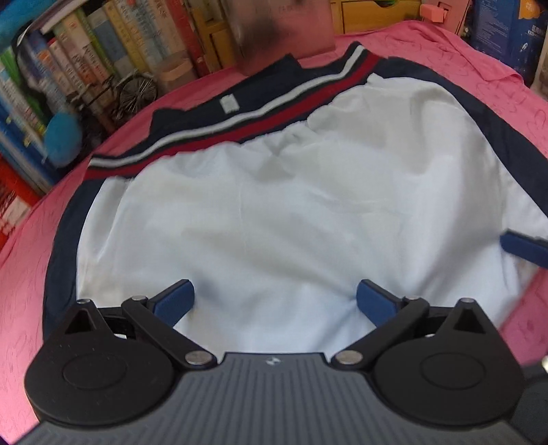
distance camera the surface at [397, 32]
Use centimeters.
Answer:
That's 37.3 centimeters.
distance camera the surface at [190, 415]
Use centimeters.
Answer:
That's 3.9 centimeters.
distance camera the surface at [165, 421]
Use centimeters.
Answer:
That's 3.6 centimeters.
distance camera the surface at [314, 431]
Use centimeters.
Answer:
That's 3.7 centimeters.
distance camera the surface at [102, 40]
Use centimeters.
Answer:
That's 22.4 centimeters.
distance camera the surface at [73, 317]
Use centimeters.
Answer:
That's 6.8 centimeters.
